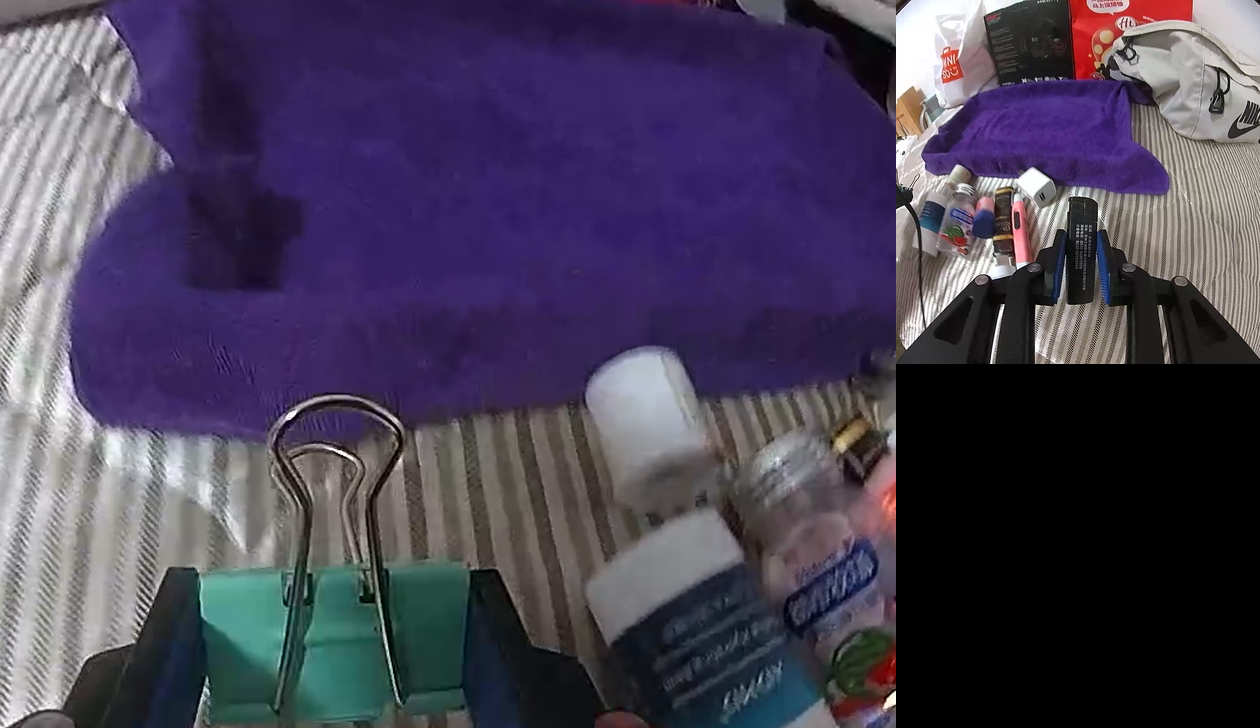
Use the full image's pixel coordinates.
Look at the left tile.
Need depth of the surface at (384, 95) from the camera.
28.3 cm
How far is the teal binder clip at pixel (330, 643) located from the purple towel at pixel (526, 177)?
19.6 cm
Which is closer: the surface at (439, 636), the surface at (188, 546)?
the surface at (439, 636)
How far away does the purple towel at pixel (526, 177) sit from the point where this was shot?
26.2 cm
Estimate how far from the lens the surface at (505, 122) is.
28.4 cm
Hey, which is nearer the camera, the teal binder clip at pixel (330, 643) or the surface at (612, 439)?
the teal binder clip at pixel (330, 643)
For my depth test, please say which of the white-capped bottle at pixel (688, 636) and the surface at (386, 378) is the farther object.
the surface at (386, 378)
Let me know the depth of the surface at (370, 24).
30.0 cm
